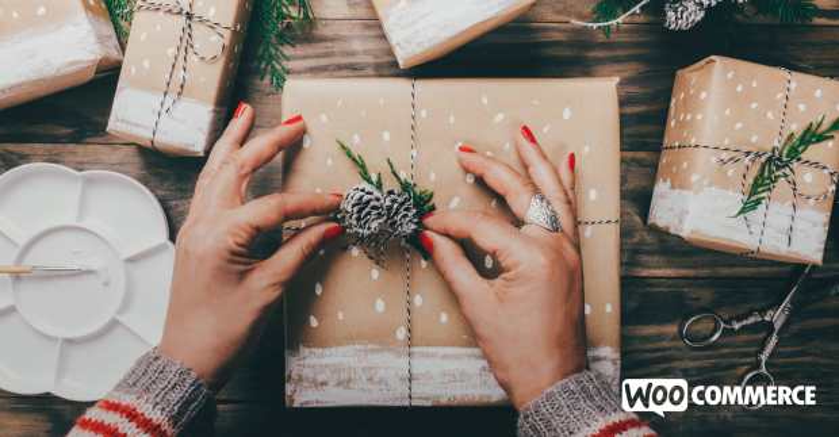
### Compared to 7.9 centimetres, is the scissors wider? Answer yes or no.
No

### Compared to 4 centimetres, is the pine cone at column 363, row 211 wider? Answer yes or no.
No

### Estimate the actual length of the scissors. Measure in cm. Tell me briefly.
At its longest, the scissors measure roughly 10.6 centimetres.

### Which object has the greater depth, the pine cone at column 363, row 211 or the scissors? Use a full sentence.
Of the pair the pine cone at column 363, row 211 and the scissors, the one farther out is the scissors.

